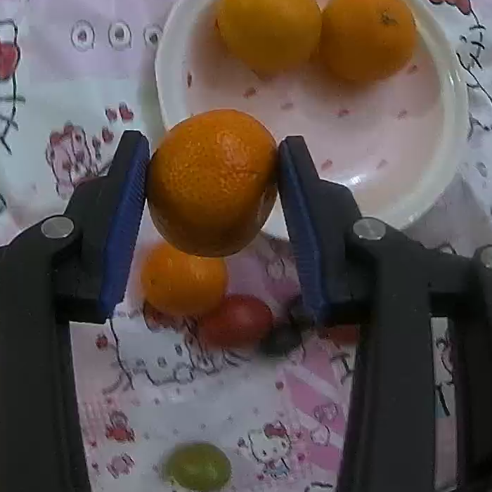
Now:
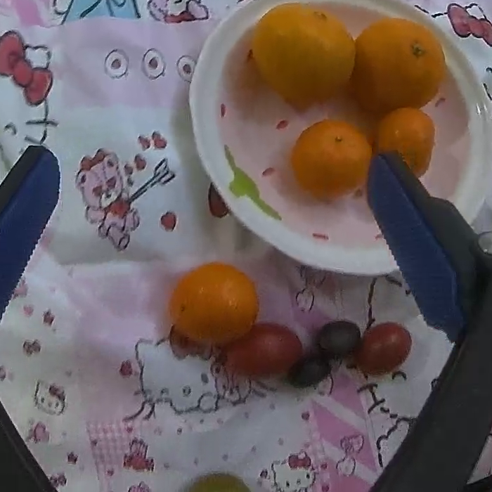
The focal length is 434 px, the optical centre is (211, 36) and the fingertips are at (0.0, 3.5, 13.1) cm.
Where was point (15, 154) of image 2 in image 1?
out of view
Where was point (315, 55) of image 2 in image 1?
[280, 25]
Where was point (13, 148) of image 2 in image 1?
out of view
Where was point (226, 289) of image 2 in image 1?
[194, 261]
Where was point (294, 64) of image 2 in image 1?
[258, 35]
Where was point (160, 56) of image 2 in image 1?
[127, 27]
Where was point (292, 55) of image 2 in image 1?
[256, 26]
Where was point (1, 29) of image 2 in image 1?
out of view
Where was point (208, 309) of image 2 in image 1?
[176, 282]
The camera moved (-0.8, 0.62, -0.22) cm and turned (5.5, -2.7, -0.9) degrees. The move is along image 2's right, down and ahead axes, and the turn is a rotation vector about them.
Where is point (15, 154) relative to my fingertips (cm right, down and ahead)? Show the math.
In image 1: out of view, so can't triangulate
Depth by eye ≈ 20.9 cm
Right of the camera ≈ -10.5 cm
Down from the camera ≈ 6.3 cm
From the fingertips = (right, down, depth) - fingertips = (-10.5, 6.3, 20.9) - (0.0, 3.5, 13.1) = (-10.5, 2.8, 7.8) cm
Between the fingers? no
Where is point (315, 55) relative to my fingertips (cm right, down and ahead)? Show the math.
In image 1: (280, 25)
Lens distortion: too large to triangulate
Depth by eye ≈ 23.3 cm
Right of the camera = (x - centre x) · depth / focal length = (315 - 211) · 23.3 / 434 = 5.6 cm
Down from the camera = (y - centre y) · depth / focal length = (55 - 36) · 23.3 / 434 = 1.0 cm
From the fingertips = (right, down, depth) - fingertips = (5.6, 1.0, 23.3) - (0.0, 3.5, 13.1) = (5.6, -2.5, 10.2) cm
Between the fingers? no
